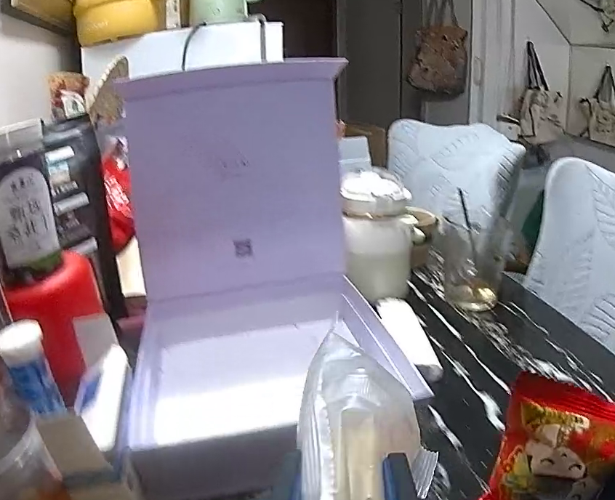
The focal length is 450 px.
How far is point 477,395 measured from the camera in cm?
38.0

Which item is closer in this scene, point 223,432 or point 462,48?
point 223,432

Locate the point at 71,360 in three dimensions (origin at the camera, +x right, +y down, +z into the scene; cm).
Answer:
(-18.7, 7.7, 30.8)

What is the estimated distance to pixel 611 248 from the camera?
20.01 inches

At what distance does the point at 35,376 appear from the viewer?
24.0 cm

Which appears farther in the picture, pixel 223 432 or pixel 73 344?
pixel 73 344

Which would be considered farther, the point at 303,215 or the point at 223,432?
the point at 303,215

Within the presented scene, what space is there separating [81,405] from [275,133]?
326 millimetres

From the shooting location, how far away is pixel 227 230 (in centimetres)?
47.0

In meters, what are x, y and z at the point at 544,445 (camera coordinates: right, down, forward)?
(0.071, 0.055, 0.109)

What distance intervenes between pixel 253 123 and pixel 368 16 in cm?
351.7

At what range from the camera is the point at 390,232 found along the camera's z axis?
506 mm

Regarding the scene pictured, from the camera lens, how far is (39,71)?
84.7 centimetres

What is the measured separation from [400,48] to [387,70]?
0.25 metres

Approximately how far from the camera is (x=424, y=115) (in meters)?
2.66

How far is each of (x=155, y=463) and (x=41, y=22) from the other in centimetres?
101.1

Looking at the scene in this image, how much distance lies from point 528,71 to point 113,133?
2.08 meters

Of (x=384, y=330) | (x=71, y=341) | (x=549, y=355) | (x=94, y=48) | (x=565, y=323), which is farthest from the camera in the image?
(x=94, y=48)

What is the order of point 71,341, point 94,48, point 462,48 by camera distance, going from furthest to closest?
point 462,48 → point 94,48 → point 71,341

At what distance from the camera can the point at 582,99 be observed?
211.4 cm

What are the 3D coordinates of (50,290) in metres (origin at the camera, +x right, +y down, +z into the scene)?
(-0.195, 0.021, 0.297)

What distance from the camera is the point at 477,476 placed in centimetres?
28.9

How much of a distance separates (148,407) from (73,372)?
7.3 centimetres
